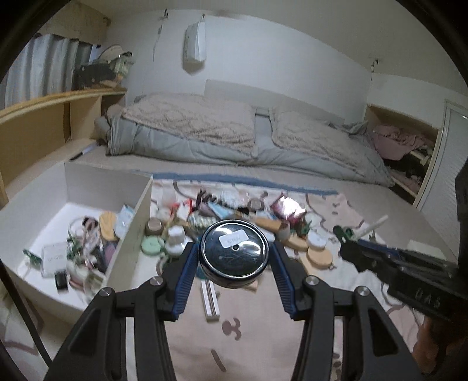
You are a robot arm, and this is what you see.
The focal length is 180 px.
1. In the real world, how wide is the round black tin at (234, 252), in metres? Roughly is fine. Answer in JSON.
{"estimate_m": 0.04}
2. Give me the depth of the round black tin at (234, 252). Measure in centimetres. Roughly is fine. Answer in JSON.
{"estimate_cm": 11}
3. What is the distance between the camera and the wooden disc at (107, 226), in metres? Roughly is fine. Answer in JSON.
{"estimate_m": 0.31}
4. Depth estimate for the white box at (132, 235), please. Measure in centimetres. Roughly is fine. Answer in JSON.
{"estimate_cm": 24}
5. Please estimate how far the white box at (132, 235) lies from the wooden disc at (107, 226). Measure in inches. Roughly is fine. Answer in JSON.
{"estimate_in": 5}
